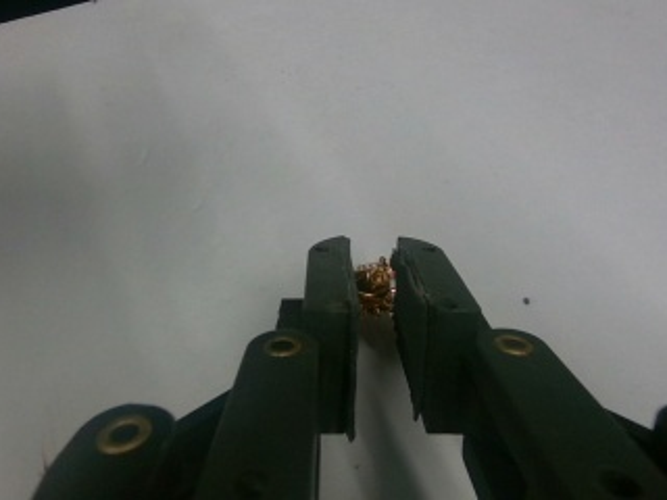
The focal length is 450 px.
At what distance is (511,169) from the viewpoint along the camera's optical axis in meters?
0.139

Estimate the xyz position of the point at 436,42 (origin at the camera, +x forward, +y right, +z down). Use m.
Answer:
(0.175, 0.040, -0.080)

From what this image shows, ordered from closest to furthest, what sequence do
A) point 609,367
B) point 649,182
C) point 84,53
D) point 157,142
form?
point 609,367 → point 649,182 → point 157,142 → point 84,53

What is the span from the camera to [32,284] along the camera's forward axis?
0.129 meters

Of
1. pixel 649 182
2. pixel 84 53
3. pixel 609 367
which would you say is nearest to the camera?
pixel 609 367

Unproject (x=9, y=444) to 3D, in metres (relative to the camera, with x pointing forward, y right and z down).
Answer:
(0.105, -0.076, 0.046)

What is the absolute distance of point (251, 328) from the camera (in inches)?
4.61

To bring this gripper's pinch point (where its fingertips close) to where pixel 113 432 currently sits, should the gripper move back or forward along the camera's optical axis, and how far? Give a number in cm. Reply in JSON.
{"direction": "back", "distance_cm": 6.2}

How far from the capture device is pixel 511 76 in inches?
6.35

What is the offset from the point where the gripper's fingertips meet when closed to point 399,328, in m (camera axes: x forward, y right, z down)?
(-0.016, 0.005, 0.010)

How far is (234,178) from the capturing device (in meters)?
0.145

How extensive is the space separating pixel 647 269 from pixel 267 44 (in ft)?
0.503

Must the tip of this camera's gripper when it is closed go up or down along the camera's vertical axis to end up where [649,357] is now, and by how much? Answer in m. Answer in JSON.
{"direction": "down", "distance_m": 0.019}

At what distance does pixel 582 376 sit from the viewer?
10.5 cm

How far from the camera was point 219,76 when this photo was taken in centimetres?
17.3

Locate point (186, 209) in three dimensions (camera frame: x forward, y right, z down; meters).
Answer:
(0.139, -0.045, -0.013)

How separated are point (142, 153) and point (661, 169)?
0.540ft

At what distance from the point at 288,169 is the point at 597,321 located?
0.317 feet

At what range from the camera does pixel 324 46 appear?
17.8 cm

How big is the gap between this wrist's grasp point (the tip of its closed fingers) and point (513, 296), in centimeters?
3.8

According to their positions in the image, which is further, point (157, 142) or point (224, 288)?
point (157, 142)

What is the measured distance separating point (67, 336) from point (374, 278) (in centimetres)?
8.3

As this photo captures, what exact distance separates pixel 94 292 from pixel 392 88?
118 mm

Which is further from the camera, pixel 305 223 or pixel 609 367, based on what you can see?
pixel 305 223

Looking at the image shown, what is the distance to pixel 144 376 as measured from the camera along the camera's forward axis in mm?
112

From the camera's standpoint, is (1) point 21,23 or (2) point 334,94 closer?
(2) point 334,94

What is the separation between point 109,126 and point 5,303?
0.071m
